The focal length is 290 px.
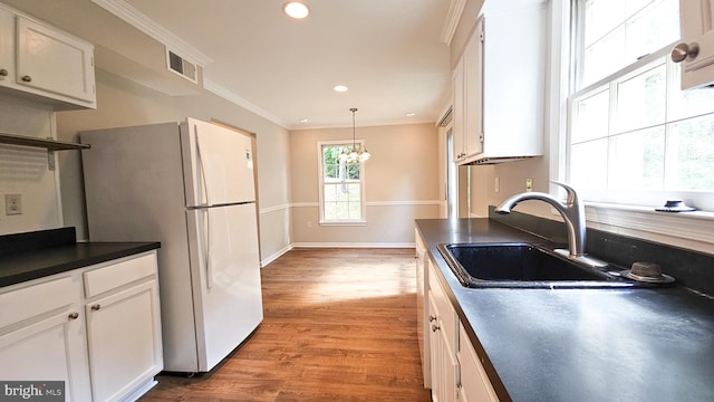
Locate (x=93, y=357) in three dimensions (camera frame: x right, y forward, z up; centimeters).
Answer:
(-133, 148, -79)

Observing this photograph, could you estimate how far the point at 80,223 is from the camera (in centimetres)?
201

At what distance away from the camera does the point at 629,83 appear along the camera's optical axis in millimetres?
1121

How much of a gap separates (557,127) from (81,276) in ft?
8.14

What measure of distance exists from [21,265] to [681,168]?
2.60 meters

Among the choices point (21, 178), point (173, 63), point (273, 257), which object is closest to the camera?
point (21, 178)

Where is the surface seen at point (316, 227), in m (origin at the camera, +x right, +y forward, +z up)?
(-0.83, 5.99, -0.54)

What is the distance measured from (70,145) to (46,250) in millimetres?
621

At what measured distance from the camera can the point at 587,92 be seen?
1.34 m

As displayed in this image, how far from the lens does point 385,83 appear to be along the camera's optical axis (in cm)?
362

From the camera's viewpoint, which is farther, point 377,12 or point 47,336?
point 377,12

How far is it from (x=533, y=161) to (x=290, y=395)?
2.01 meters

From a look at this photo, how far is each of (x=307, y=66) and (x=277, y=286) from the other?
8.59 feet

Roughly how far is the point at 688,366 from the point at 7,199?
272 centimetres

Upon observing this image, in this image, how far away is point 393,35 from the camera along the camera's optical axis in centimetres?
247

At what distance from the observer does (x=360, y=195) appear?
5.89m

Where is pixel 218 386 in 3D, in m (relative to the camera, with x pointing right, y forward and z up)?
(-0.88, 1.86, -1.18)

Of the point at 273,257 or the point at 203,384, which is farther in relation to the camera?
the point at 273,257

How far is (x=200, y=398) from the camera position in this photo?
5.80ft

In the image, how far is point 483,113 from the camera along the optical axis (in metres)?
1.63

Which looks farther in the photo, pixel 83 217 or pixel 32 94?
pixel 83 217

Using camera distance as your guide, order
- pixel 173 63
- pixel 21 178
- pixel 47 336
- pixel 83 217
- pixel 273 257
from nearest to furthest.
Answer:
1. pixel 47 336
2. pixel 21 178
3. pixel 83 217
4. pixel 173 63
5. pixel 273 257

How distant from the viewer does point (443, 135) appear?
5.24 metres
